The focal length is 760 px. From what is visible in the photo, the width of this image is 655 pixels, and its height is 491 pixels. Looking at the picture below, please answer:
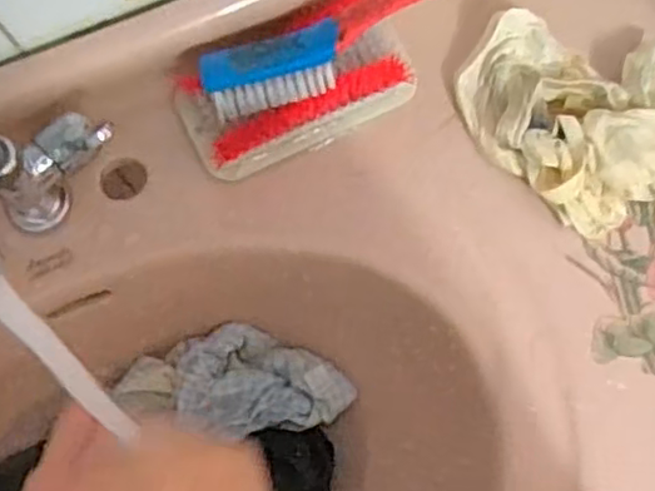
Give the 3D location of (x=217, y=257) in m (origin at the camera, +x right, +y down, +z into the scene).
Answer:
(-0.065, 0.007, 0.456)

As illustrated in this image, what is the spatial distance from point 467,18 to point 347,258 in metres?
0.164

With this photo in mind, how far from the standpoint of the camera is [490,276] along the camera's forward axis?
1.439 ft

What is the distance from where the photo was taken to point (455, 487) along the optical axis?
1.444 ft

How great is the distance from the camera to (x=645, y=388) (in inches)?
16.63

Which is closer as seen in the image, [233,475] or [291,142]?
[233,475]

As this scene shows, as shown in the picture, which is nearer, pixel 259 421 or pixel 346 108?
pixel 346 108

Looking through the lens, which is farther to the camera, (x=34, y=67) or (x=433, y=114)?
(x=433, y=114)

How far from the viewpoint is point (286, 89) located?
1.379 feet

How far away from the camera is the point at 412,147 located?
458 millimetres

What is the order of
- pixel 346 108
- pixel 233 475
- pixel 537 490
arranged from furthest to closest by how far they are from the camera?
pixel 346 108
pixel 537 490
pixel 233 475

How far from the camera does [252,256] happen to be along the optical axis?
45.7 cm

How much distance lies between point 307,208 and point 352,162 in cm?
3.8

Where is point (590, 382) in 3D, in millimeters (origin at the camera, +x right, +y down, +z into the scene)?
(148, 77, 421)

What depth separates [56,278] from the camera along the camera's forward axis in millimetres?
432

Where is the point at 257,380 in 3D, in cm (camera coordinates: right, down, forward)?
(-4.7, 9.0, 50.6)

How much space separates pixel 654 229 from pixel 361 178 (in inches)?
6.78

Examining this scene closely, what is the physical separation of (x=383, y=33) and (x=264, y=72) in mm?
82

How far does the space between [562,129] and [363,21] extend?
0.407 ft

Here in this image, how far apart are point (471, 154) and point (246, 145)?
0.431ft

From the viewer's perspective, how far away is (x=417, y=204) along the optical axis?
449mm

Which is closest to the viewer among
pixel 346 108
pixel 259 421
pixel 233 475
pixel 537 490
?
pixel 233 475

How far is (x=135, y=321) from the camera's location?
483 mm
